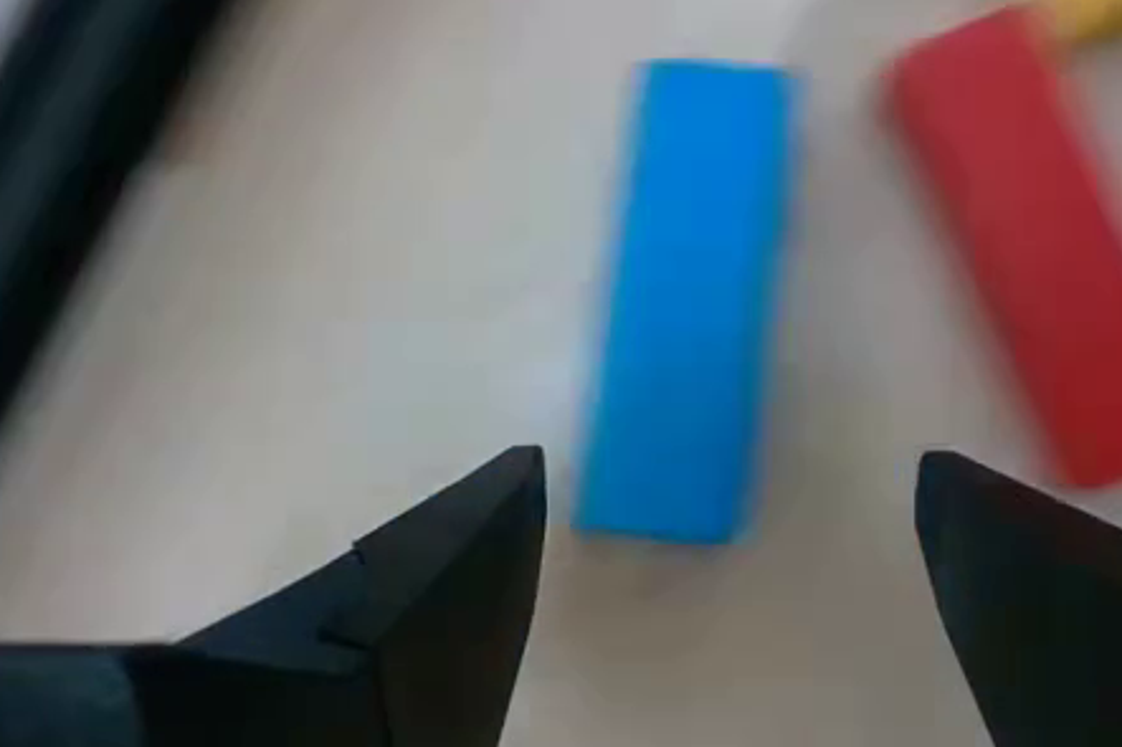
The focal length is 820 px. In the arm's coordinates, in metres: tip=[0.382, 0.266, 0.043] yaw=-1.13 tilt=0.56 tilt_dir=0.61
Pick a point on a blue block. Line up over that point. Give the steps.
Blue block: pixel (669, 449)
Spot straight below the gripper: (735, 484)
Gap right in the image ≈ -0.010 m
Gap up in the image ≈ 0.006 m
Image right, in the arm's axes = (cos(yaw), sin(yaw)) = (cos(-1.13), sin(-1.13)) = (0.427, -0.904)
Image up, in the arm's axes = (-sin(yaw), cos(yaw)) = (0.904, 0.427)
Move = gap right × image right + gap up × image up = -0.010 × (0.427, -0.904) + 0.006 × (0.904, 0.427) = (0.001, 0.012) m
Target = tip + move = (0.382, 0.266) + (0.001, 0.012) = (0.383, 0.278) m
Length of the move = √(0.001² + 0.012²) = 0.012 m
Lined up before moving (within 0.02 m)? 0.012 < 0.02, so yes
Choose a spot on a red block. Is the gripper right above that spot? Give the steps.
Red block: pixel (981, 102)
Spot straight below the gripper: (735, 484)
Gap right in the image ≈ 0.040 m
Gap up in the image ≈ 0.059 m
Image right, in the arm's axes = (cos(yaw), sin(yaw)) = (cos(-1.13), sin(-1.13)) = (0.427, -0.904)
Image up, in the arm's axes = (-sin(yaw), cos(yaw)) = (0.904, 0.427)
Move = gap right × image right + gap up × image up = 0.040 × (0.427, -0.904) + 0.059 × (0.904, 0.427) = (0.070, -0.011) m
Target = tip + move = (0.382, 0.266) + (0.070, -0.011) = (0.452, 0.255) m
Length of the move = √(0.070² + (-0.011)²) = 0.071 m
Lined up (within 0.02 m)? 0.071 ≥ 0.02, so no
